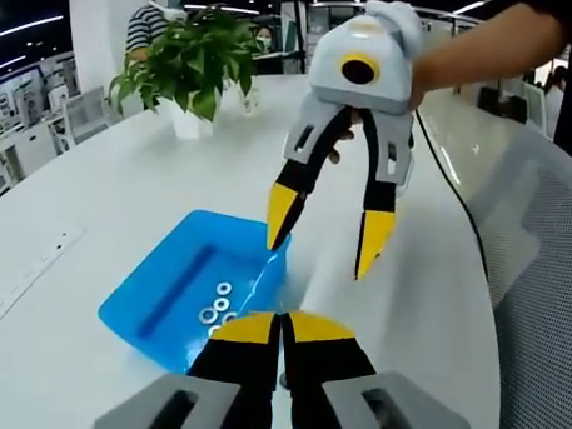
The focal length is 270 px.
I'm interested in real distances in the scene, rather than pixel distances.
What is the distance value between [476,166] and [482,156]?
375 mm

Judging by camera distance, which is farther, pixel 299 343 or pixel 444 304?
pixel 444 304

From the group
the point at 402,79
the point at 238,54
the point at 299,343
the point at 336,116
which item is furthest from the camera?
the point at 238,54

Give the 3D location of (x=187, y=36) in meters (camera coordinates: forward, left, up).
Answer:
(0.498, 0.238, 0.423)

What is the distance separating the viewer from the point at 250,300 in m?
0.198

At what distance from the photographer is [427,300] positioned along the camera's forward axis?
9.26 inches

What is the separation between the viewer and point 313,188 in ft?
0.654

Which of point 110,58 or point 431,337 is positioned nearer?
point 431,337

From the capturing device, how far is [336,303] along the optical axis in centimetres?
24.7

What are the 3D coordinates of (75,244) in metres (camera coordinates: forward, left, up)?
(0.321, 0.332, -0.056)

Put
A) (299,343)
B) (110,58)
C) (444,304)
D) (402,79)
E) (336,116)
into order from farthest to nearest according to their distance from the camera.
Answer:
1. (110,58)
2. (444,304)
3. (336,116)
4. (402,79)
5. (299,343)

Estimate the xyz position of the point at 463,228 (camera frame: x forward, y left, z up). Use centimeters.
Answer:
(31.5, -25.2, -2.4)

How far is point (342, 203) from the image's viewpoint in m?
0.383

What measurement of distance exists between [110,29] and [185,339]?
3341mm

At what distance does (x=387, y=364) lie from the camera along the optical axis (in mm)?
188

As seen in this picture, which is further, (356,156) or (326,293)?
(356,156)

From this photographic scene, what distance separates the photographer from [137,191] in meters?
0.441

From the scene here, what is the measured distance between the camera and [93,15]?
1.809 metres

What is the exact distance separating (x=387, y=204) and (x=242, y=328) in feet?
0.421

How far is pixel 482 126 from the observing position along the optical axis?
3.144 meters

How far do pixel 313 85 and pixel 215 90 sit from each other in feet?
1.434

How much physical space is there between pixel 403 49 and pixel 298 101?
821 millimetres

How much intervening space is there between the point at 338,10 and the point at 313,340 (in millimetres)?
6740
